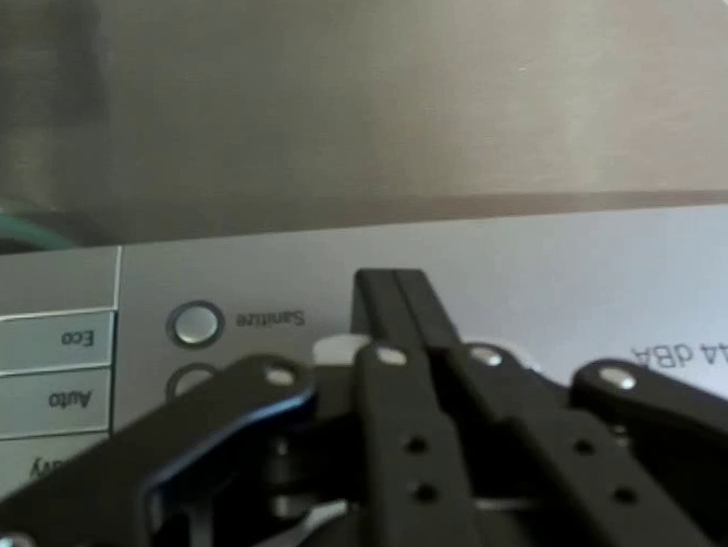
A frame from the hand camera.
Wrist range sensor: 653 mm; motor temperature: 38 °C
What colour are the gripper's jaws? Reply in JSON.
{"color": "black"}
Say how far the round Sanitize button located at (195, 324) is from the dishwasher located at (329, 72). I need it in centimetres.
13.1 cm.
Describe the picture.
A robot gripper is in front of an upside-down view of a silver appliance control panel with labelled buttons, with a brushed metal surface beyond it.
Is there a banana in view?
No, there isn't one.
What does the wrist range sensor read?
653 mm
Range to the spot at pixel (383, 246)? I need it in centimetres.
19.4 cm.
